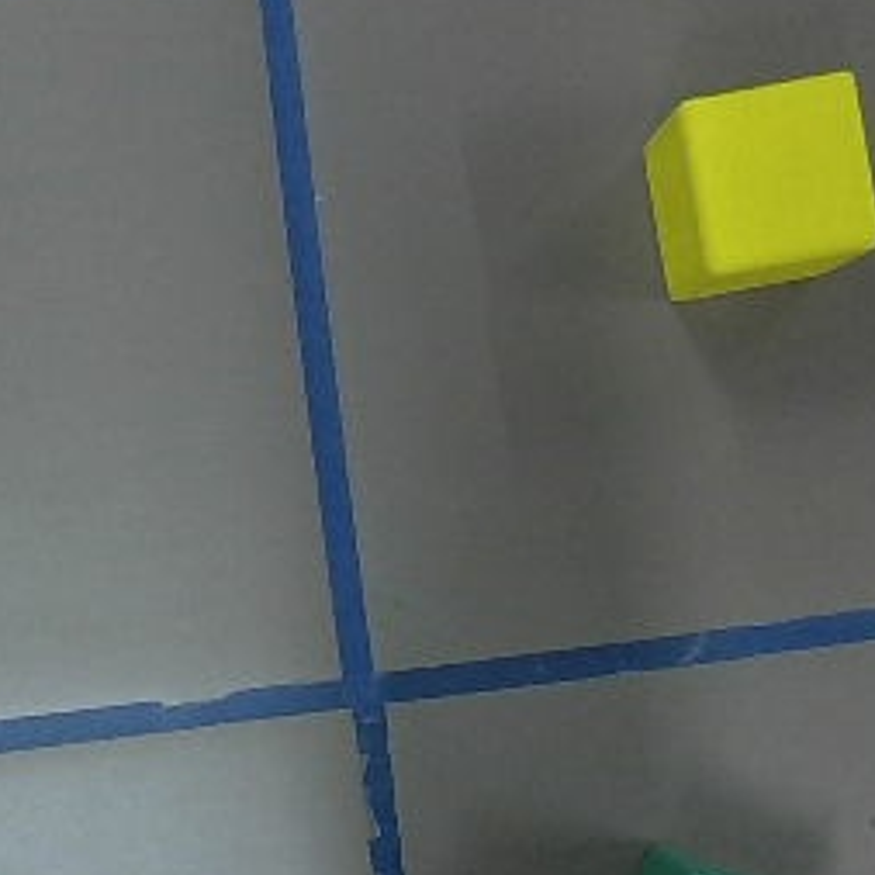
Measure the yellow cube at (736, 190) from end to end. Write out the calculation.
True span ≈ 6.0 cm
Edges: (655, 206), (870, 166)
Apparent span = √((870 - 655)² + (206 - 166)²) = 219 px
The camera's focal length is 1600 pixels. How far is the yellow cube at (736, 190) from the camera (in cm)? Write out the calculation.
Distance from the camera = focal length × true span / apparent span = 1600 × 6.0 / 219 = 43.8 cm
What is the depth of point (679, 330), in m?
0.50
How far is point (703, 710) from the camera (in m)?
0.50
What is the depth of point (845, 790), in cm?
50.4
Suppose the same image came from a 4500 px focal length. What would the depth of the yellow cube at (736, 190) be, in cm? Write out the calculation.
Distance from the camera = focal length × true span / apparent span = 4500 × 6.0 / 219 = 123.3 cm
